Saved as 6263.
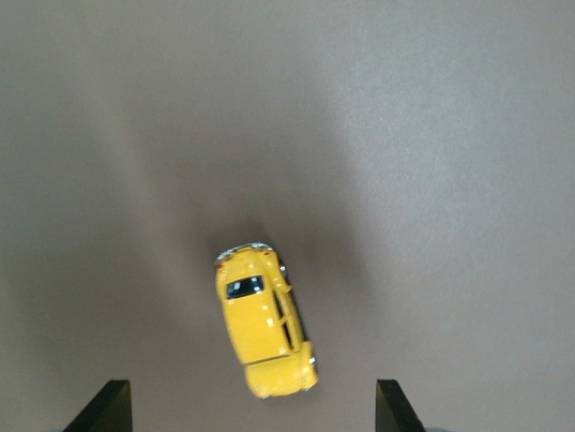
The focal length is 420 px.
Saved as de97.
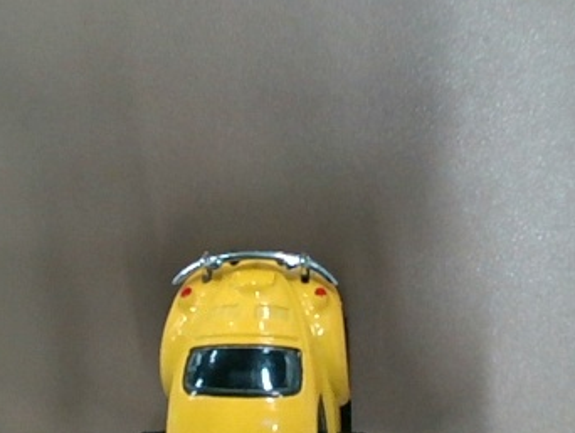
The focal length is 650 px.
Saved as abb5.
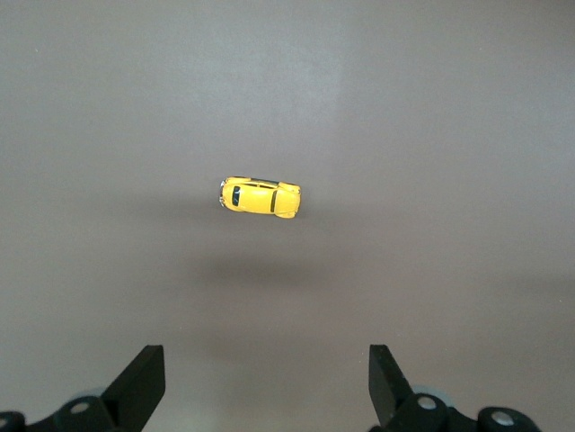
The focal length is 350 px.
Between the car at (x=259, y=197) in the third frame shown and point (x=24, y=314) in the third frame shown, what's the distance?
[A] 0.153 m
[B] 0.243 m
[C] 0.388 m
[C]
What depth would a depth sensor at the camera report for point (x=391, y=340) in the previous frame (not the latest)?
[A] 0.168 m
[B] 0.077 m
[A]
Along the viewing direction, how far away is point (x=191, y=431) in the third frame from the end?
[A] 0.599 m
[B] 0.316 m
[B]
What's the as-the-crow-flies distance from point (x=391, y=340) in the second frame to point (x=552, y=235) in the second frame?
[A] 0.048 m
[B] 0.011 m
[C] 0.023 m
[A]
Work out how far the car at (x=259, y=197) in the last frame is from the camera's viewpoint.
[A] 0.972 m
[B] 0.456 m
[B]
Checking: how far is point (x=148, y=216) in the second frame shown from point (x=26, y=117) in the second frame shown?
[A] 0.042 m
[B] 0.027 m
[A]
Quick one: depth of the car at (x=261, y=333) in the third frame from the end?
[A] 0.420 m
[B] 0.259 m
[B]
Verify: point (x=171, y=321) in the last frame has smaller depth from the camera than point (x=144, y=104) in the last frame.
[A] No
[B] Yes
[A]
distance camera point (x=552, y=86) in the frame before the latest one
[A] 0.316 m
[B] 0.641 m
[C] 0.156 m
[C]
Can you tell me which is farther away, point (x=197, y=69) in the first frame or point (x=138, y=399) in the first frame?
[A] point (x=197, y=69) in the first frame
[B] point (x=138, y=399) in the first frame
[B]
